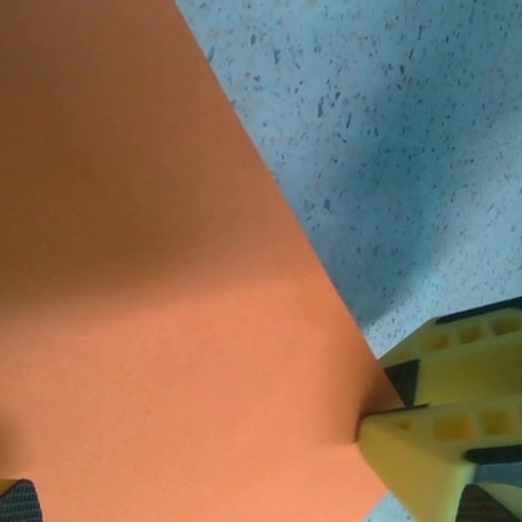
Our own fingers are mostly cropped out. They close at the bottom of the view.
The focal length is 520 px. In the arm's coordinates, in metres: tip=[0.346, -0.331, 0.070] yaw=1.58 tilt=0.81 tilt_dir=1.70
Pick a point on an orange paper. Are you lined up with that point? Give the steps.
Orange paper: at (77, 297)
Spot straight below the gripper: (134, 428)
Gap right in the picture ≈ -0.011 m
Gap up in the picture ≈ 0.034 m
Picture right, in the arm's axes = (cos(yaw), sin(yaw)) = (cos(1.58), sin(1.58)) = (-0.009, 1.000)
Picture up, in the arm's axes = (-sin(yaw), cos(yaw)) = (-1.000, -0.009)
Move = gap right * picture right + gap up * picture up = -0.011 * (-0.009, 1.000) + 0.034 * (-1.000, -0.009) = (-0.034, -0.011) m
Target = tip + move = (0.346, -0.331) + (-0.034, -0.011) = (0.312, -0.342) m
Length of the move = sqrt((-0.034)^2 + (-0.011)^2) = 0.036 m
Lined up (within 0.02 m)? 0.036 >= 0.02, so no
